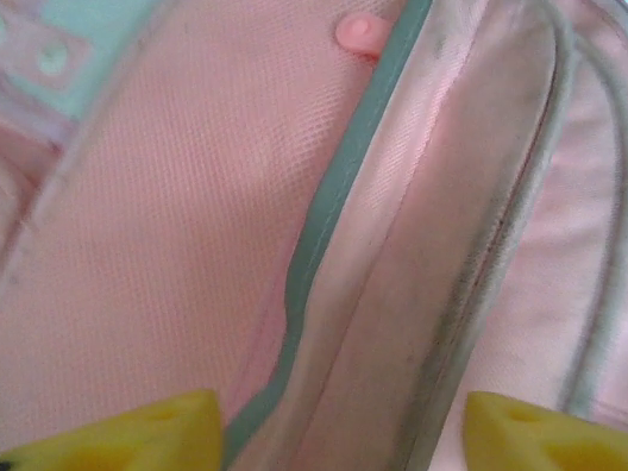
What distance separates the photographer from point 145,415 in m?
0.079

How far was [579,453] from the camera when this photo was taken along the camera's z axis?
0.229 feet

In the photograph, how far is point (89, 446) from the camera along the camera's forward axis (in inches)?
2.80

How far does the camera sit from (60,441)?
7.1cm

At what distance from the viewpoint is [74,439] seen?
72 mm

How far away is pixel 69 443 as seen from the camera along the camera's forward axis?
71mm

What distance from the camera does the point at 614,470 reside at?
0.215ft

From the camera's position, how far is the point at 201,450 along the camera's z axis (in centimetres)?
7.9

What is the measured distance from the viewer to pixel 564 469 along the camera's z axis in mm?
70
